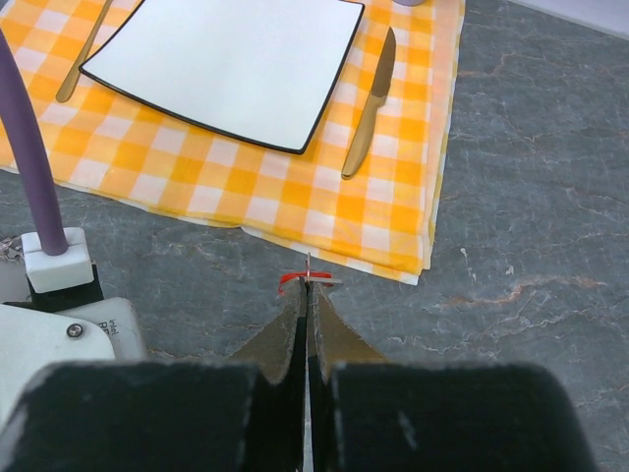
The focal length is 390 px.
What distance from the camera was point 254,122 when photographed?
0.353 m

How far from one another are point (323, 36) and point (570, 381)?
0.404 meters

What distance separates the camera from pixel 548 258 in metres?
0.369

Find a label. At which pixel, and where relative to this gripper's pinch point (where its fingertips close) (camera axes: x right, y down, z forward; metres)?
[111, 330], offset (-0.070, 0.013, -0.013)

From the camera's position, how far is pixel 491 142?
16.17 inches

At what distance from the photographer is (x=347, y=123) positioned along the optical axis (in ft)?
1.265

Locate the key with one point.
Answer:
[294,282]

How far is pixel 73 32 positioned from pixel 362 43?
0.297 metres

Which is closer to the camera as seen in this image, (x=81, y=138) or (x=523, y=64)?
(x=81, y=138)

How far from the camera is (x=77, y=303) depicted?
0.136m

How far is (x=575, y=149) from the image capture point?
0.426m

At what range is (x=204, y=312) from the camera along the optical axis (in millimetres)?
304

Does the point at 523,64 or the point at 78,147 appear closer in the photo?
the point at 78,147

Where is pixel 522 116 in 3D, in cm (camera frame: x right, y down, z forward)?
(23.8, -13.6, 43.1)

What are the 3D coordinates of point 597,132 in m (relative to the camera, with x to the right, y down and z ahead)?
(0.330, -0.121, 0.440)

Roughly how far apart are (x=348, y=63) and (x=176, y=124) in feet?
0.635

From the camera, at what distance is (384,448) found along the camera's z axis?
0.096ft

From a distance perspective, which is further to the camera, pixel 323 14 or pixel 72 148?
pixel 323 14

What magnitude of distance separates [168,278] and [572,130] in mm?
460
